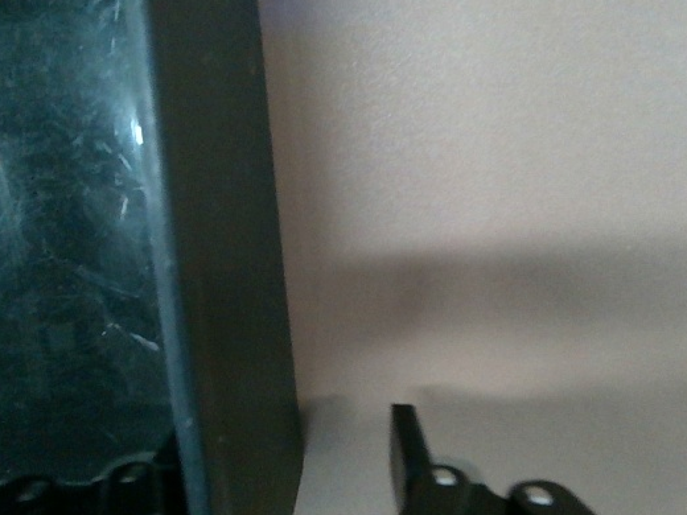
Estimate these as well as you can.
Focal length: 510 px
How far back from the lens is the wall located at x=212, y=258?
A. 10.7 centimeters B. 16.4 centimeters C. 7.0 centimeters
A.
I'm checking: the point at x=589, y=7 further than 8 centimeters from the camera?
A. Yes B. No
A.
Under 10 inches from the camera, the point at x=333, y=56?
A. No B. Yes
B.
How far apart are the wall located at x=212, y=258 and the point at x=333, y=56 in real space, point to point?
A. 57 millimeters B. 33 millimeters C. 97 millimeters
C.
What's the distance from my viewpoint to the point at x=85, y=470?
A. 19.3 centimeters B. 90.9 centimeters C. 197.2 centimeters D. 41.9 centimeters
A.
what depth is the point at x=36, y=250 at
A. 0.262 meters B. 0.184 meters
B.
